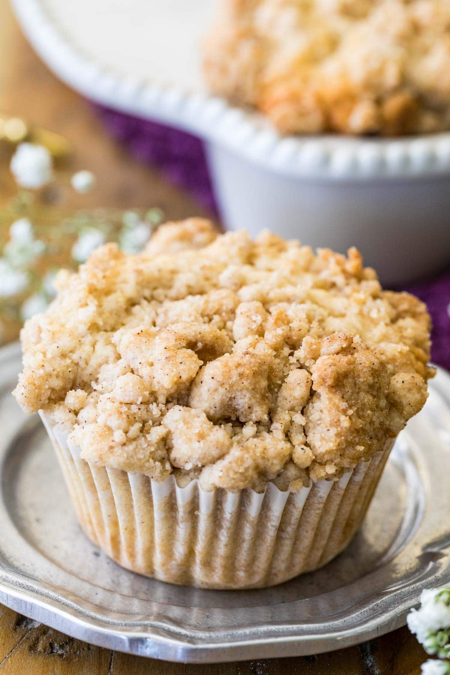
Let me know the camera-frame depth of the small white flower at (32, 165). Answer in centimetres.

The camera is separated from the small white flower at (32, 165) by 30 centimetres.

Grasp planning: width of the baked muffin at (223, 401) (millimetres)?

For the baked muffin at (223, 401), the width is 76 millimetres.

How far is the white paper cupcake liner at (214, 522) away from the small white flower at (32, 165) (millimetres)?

Straight-line distance, the white paper cupcake liner at (214, 522) to the small white flower at (32, 165): 125 millimetres.

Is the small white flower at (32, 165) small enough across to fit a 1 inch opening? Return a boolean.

True

